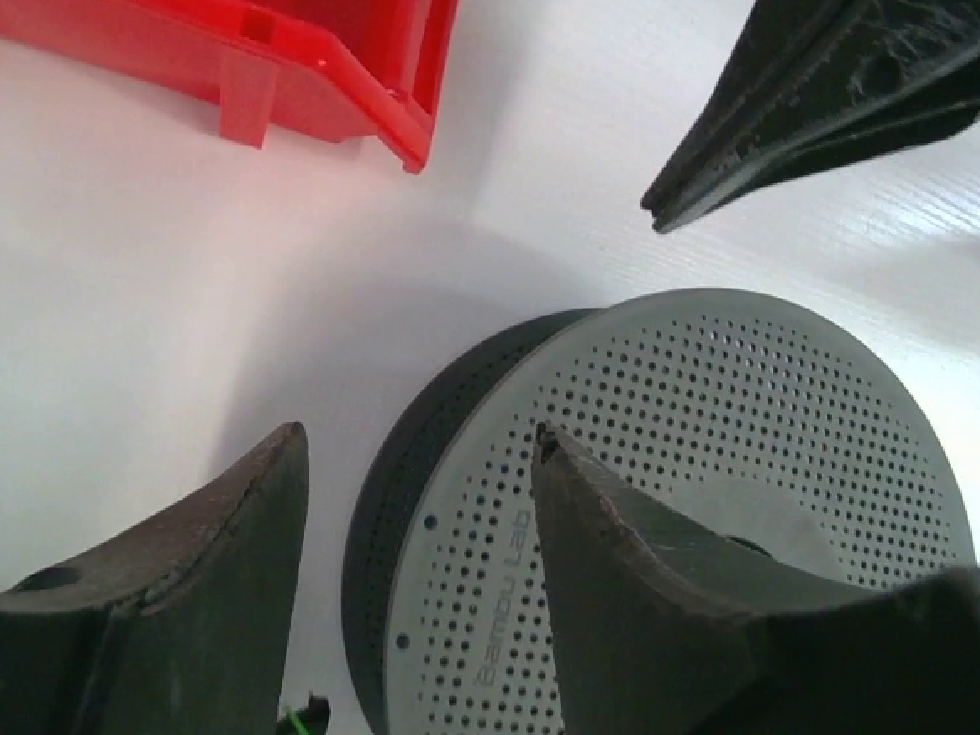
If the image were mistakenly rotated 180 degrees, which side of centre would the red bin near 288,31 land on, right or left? Right
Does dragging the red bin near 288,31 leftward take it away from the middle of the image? Yes
